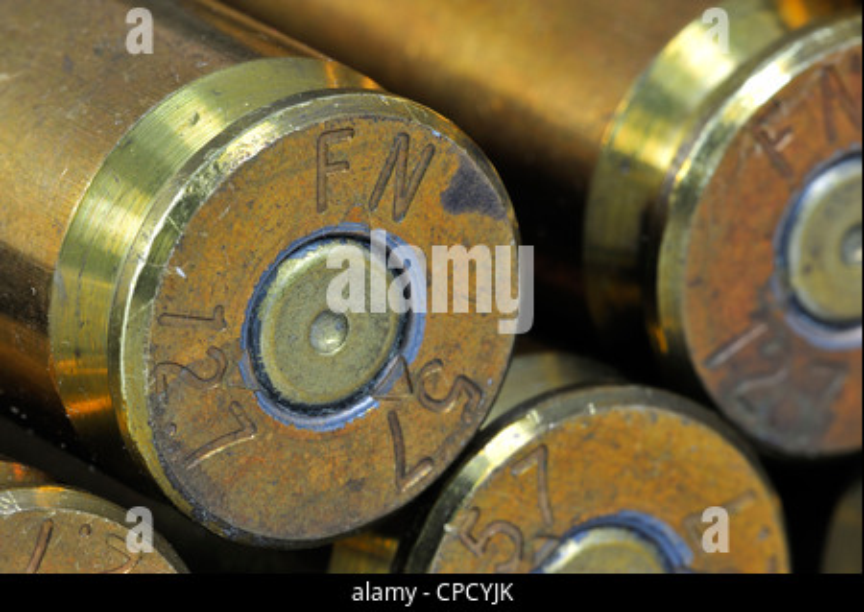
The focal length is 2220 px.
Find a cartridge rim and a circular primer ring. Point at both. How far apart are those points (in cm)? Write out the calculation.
Cartridge rim: at (221, 275), depth ≈ 9.1 cm
Circular primer ring: at (371, 386), depth ≈ 9.7 cm
Difference across the image ≈ 0.8 cm
Depth difference = 9.7 - 9.1 = 0.6 cm
Distance = √(difference across the image² + depth difference²) = √(0.8² + 0.6²) = 1.0 cm
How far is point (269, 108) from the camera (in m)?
0.09
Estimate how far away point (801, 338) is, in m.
0.11
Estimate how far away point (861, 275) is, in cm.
11.5
